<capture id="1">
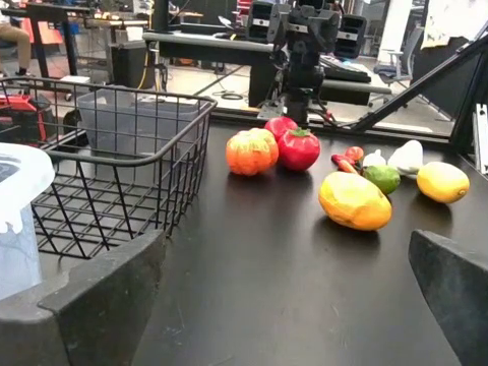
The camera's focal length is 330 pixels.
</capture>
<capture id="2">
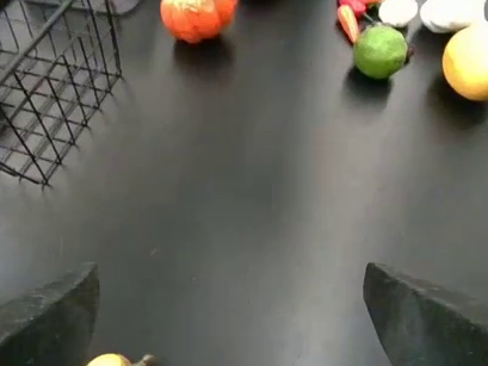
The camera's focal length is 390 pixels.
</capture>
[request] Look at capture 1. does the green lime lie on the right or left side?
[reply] Right.
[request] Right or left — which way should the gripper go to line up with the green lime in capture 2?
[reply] Right.
